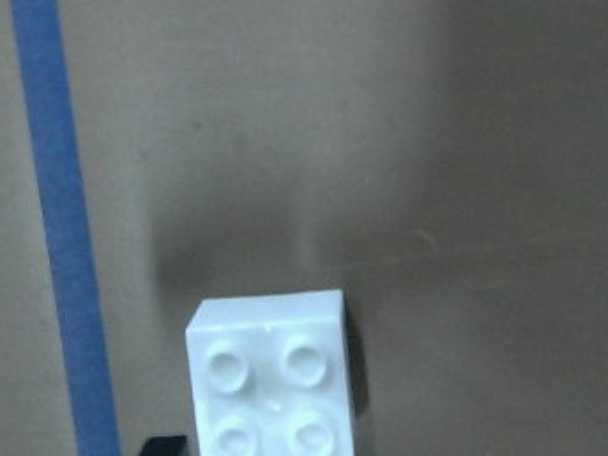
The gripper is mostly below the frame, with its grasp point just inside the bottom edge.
Q1. Looking down the gripper's axis, how far ahead of the tips is the block? [cm] Tell me briefly.
A1. Close to 0.6 cm.

Q2. Which way and how far, horizontally and vertically, to line the fingers up with the block? [cm] Use a full sentence.
A2. Move 3.3 cm to the left and 1.1 cm up to align with the block.

